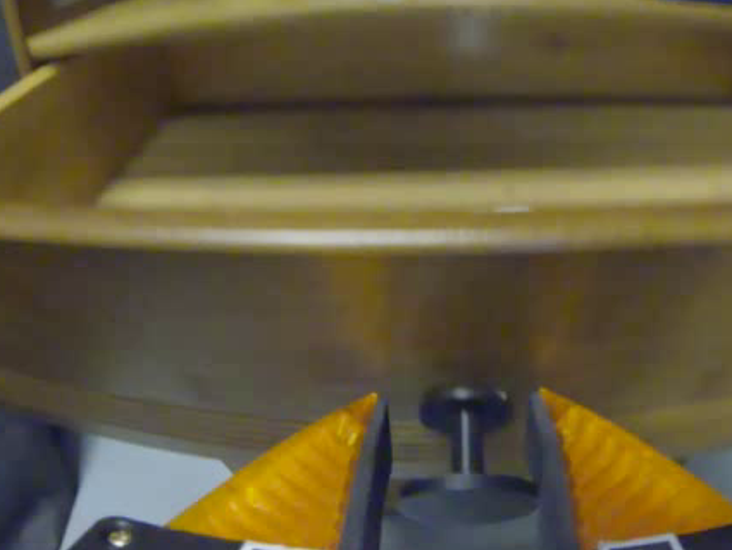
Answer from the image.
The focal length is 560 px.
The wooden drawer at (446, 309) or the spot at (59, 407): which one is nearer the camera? The wooden drawer at (446, 309) is nearer the lens.
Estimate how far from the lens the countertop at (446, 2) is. Depth: 25 cm.
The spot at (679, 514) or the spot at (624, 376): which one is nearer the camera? The spot at (679, 514) is in front.
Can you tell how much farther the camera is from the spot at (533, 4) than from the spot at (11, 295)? Just about 8 cm.
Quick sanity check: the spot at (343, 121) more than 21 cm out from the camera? yes
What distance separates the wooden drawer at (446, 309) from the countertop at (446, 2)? Close to 20 cm.
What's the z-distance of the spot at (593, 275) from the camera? 13 cm or so.
